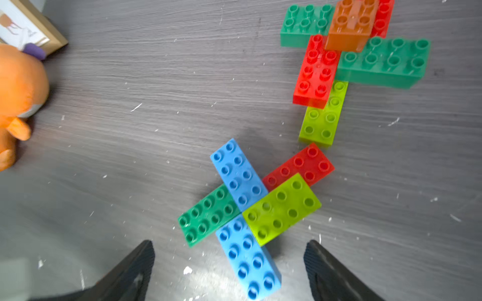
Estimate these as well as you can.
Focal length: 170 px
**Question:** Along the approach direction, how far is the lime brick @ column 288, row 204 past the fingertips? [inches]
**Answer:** Roughly 2.1 in

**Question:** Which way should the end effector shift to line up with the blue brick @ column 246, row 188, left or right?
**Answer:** Right

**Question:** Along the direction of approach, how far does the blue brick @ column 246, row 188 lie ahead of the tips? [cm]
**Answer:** Roughly 6.9 cm

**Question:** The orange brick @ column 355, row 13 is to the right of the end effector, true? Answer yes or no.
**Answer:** Yes

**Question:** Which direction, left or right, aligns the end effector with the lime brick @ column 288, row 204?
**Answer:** Right

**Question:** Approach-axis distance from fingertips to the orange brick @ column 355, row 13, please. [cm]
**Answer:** Roughly 11.8 cm

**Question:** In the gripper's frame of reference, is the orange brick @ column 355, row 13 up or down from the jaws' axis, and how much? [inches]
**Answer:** Up 4.8 in

